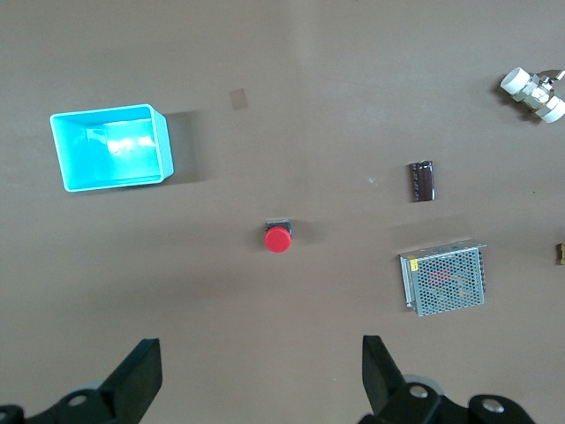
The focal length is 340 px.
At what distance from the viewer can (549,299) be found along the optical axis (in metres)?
0.590

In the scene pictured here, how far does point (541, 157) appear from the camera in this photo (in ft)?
1.795

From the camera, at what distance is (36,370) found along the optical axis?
613 millimetres

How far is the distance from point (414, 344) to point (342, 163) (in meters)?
0.345

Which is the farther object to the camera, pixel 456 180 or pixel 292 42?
pixel 456 180

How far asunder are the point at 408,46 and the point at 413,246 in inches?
12.48

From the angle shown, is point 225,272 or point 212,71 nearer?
point 212,71

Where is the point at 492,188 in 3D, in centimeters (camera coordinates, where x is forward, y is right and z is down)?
(55.6, 33.9, -4.5)

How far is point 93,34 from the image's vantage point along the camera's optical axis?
51.4cm

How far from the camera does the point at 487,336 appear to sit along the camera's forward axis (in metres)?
0.604

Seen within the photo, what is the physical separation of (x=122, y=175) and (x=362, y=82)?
40.8cm

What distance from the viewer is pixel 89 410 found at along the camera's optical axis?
9.8 cm

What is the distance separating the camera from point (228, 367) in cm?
61.4

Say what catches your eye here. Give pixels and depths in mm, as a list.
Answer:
- box (110,147): 541 mm
- button (280,239): 495 mm

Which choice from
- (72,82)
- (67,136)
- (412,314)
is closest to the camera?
(67,136)

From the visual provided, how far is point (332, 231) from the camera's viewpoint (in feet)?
1.869

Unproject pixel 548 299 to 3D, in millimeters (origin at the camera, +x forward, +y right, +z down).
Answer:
(590, 458, 145)

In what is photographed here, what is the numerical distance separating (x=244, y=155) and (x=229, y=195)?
6.9 centimetres
